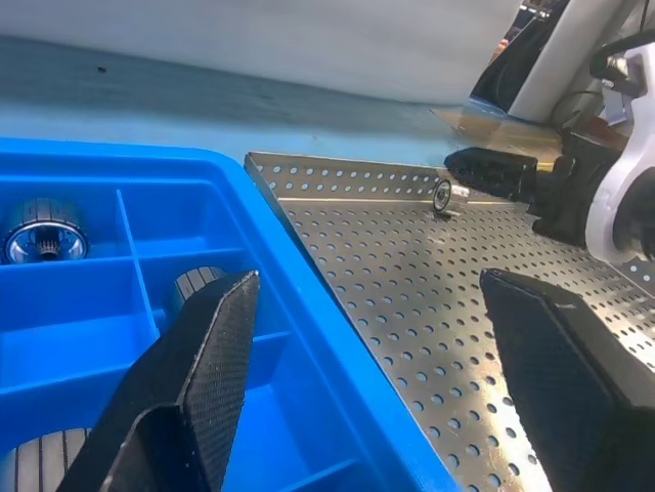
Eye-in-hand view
Question: So how far away from us is the spot at pixel (393, 470) in this picture?
(a) 17.8 centimeters
(b) 12.0 centimeters
(c) 26.4 centimeters
(d) 39.2 centimeters
Answer: b

Question: How far into the scene is the spot at pixel (123, 292), counting from the camera?
(a) 17.8 centimeters
(b) 37.2 centimeters
(c) 12.3 centimeters
(d) 25.7 centimeters
Answer: a

Question: Order the spot at pixel (124, 260) and the spot at pixel (487, 362) by distance to the camera: which is closest?
(a) the spot at pixel (124, 260)
(b) the spot at pixel (487, 362)
Answer: a

Question: Guess how far the spot at pixel (571, 217) is from the lens.
(a) 13.5 centimeters
(b) 27.2 centimeters
(c) 54.8 centimeters
Answer: b

Question: Work out how far the spot at pixel (278, 84) is from the camera's viewpoint.
(a) 58.1 centimeters
(b) 117.8 centimeters
Answer: a

Question: what is distance of the spot at pixel (450, 115) to the camera
(a) 76.7 centimeters
(b) 40.7 centimeters
Answer: a

